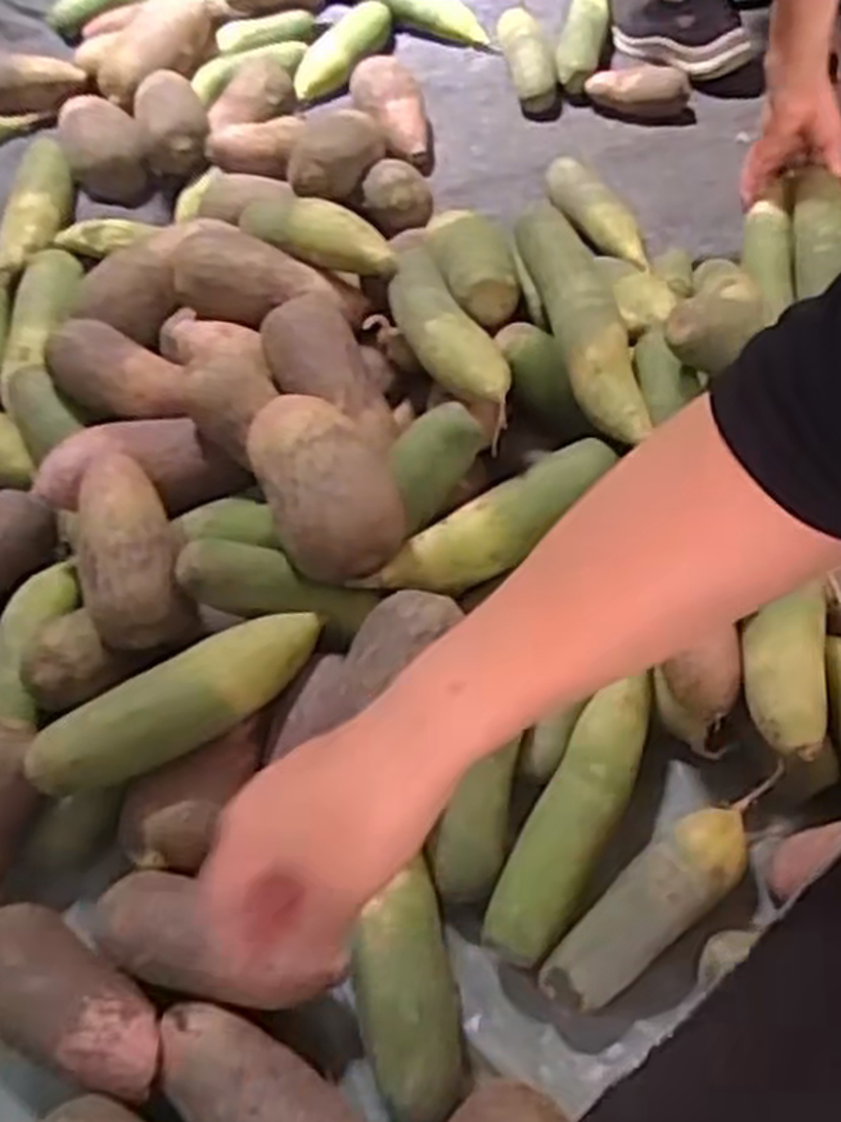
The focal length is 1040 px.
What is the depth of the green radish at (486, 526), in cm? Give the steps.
Edges: (369, 588), (607, 443)
Physical span ~ 20.7 cm
Span in pixels = sqrt((607 - 369)**2 + (588 - 443)**2) = 279 px
Depth = focal length * physical span / span in pixels = 1040 * 20.7 / 279 = 77.2 cm
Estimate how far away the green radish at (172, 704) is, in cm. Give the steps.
Edges: (26, 778), (321, 622)
Physical span ~ 21.9 cm
Span in pixels = sqrt((321 - 26)**2 + (778 - 622)**2) = 334 px
Depth = focal length * physical span / span in pixels = 1040 * 21.9 / 334 = 68.2 cm
